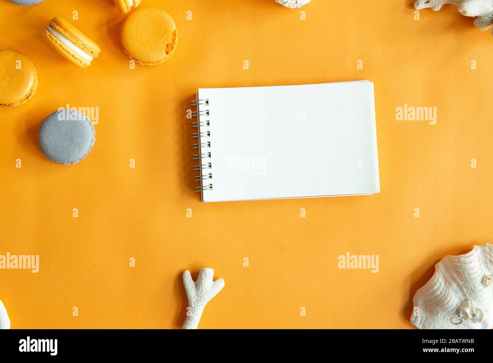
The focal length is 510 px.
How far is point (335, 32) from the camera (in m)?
0.423
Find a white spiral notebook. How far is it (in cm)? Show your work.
Location: (285, 141)
Opposite edges: (193, 145), (376, 138)
Size in pixels = √((376 − 193)² + (145 − 138)²) = 183 px
True size ≈ 14.9 cm
Depth = focal length × true size ÷ size in pixels = 510 × 14.9 ÷ 183 = 41.5 cm
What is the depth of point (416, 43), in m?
0.426
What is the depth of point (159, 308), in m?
0.426
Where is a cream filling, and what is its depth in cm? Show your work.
Location: (69, 44)
Opposite edges: (47, 26), (91, 60)
Size in pixels = √((91 − 47)² + (60 − 26)²) = 56 px
True size ≈ 4.3 cm
Depth = focal length × true size ÷ size in pixels = 510 × 4.3 ÷ 56 = 39.2 cm
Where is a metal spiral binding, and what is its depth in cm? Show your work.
Location: (201, 144)
Opposite edges: (198, 100), (203, 190)
Size in pixels = √((203 − 198)² + (190 − 100)²) = 90 px
True size ≈ 7.3 cm
Depth = focal length × true size ÷ size in pixels = 510 × 7.3 ÷ 90 = 41.4 cm
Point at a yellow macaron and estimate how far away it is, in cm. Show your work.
Location: (70, 42)
Opposite edges: (47, 26), (93, 59)
Size in pixels = √((93 − 47)² + (59 − 26)²) = 57 px
True size ≈ 4.3 cm
Depth = focal length × true size ÷ size in pixels = 510 × 4.3 ÷ 57 = 38.5 cm
